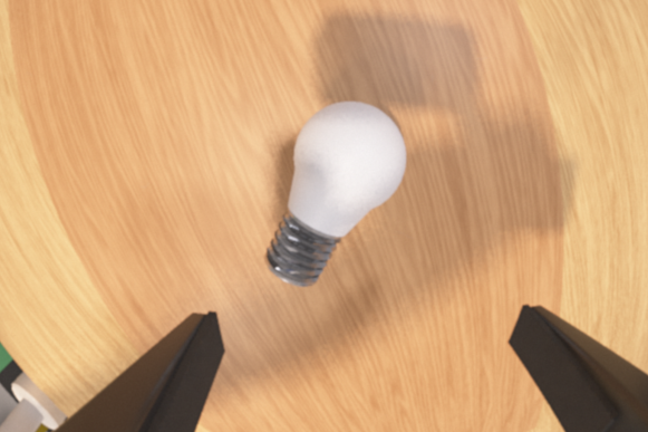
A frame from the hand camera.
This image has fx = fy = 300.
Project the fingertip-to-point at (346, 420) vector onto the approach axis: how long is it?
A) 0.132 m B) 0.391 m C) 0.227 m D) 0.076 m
D)
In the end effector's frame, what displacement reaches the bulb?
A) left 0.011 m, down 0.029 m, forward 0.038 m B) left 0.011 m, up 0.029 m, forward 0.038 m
B)
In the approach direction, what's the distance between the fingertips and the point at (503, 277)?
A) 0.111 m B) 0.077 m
B)
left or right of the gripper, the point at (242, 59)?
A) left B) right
A)
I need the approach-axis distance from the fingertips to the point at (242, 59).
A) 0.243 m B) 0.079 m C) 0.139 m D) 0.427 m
B)
